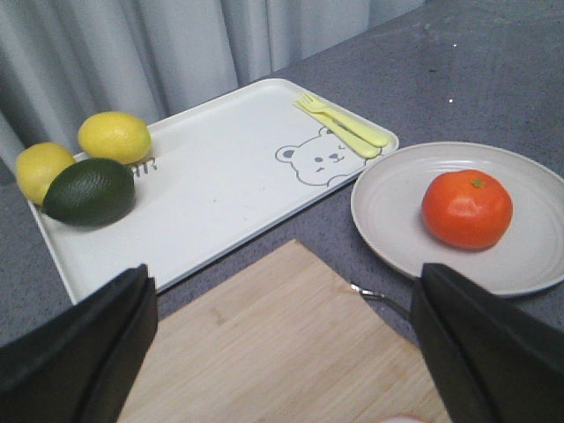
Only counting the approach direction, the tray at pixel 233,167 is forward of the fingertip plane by 38.2 cm.
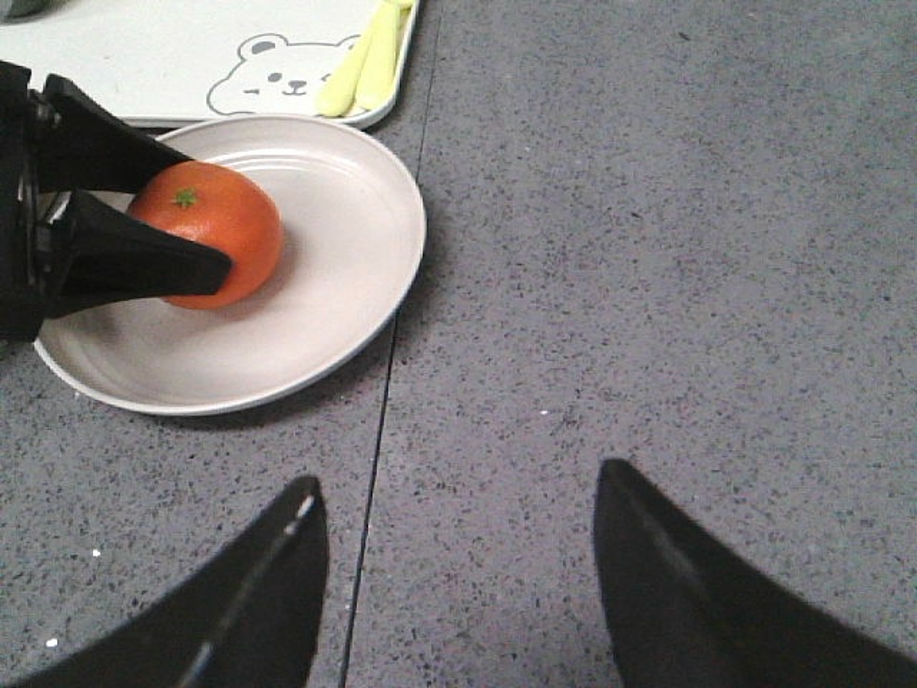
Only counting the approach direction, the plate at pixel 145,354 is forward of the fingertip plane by 22.0 cm.
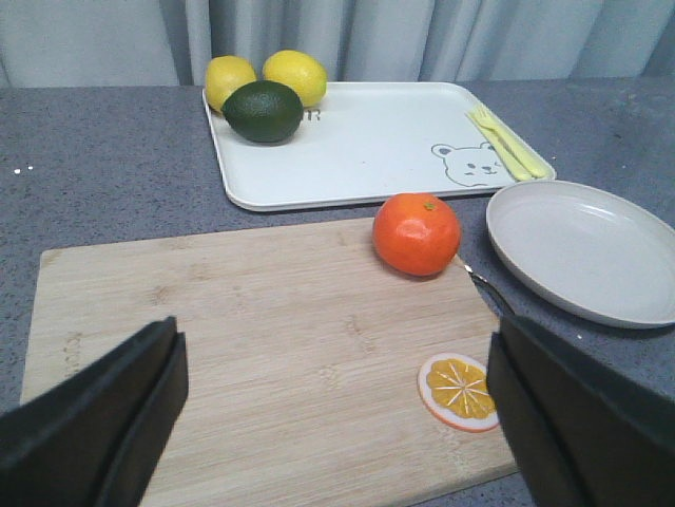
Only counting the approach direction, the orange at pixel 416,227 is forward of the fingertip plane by 27.9 cm.
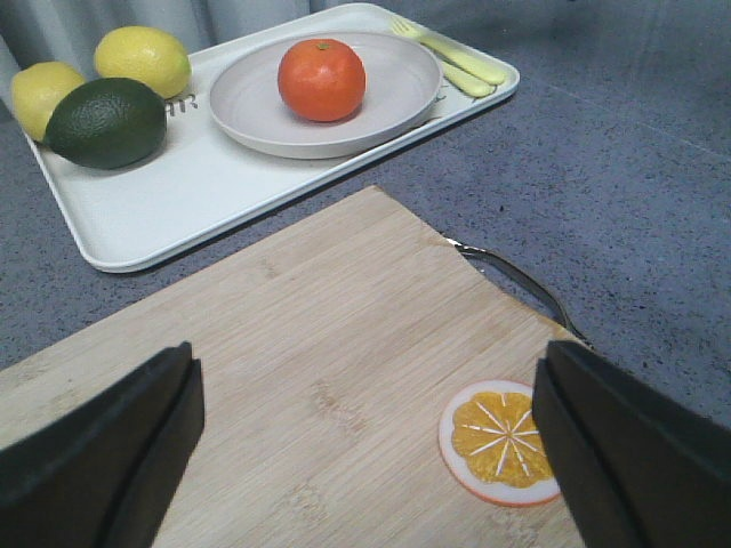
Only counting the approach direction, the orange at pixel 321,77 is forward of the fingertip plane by 35.1 cm.
